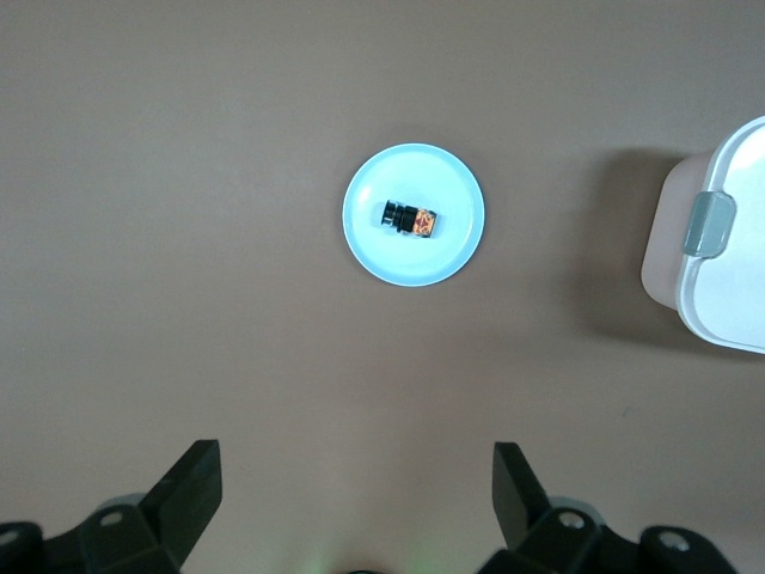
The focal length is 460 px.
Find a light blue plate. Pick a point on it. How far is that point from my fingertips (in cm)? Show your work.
Where the fingertips would meet: pixel (357, 467), depth ≈ 16.4 cm
Light blue plate: pixel (410, 173), depth ≈ 60.7 cm
Ahead = object depth - fingertip depth = 60.7 - 16.4 = 44.3 cm
Right of the fingertips ≈ 4.2 cm
Down from the fingertips ≈ -21.7 cm
Straight-line distance = √(ahead² + right² + down²) = √(44.3² + 4.2² + (-21.7)²) = 49.5 cm
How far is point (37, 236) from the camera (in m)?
0.650
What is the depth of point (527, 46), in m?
0.586
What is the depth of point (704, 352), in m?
0.640
